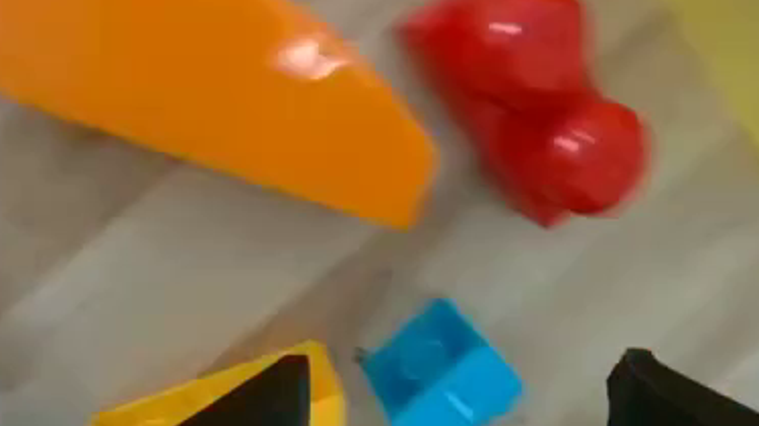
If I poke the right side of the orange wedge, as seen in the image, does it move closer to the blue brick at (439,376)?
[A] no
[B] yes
A
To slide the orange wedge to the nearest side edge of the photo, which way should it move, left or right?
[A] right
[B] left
B
